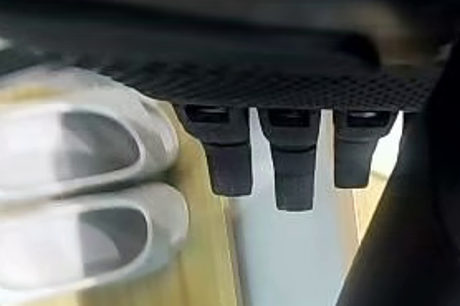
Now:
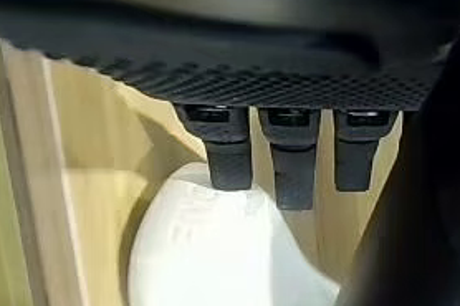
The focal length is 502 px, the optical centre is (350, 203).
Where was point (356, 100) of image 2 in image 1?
on the gripper
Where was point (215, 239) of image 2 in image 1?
out of view
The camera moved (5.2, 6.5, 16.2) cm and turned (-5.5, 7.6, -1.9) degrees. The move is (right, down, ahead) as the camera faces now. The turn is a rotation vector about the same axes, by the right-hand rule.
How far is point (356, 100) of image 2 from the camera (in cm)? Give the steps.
Same point in image 1: it moves with the camera, so can't triangulate
Estimated depth ≈ 8.8 cm
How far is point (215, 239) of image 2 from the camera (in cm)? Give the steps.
Same point in image 1: out of view, so can't triangulate
Estimated depth ≈ 19.0 cm
